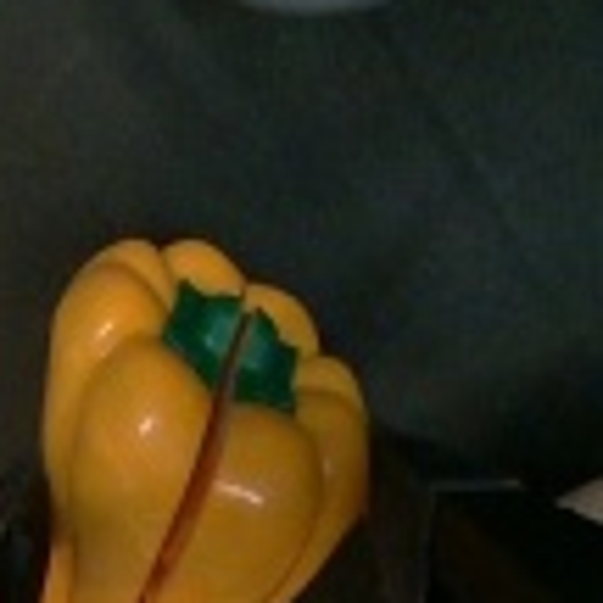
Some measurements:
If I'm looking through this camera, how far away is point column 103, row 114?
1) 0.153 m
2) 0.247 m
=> 1
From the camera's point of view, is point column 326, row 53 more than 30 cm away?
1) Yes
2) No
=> 2
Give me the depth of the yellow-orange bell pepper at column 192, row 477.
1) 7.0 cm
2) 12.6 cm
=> 2
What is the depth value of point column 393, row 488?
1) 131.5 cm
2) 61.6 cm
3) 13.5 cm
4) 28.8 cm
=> 3
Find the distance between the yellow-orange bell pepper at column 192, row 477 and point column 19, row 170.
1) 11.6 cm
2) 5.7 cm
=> 2
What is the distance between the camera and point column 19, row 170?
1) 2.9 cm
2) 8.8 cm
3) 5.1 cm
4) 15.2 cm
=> 4
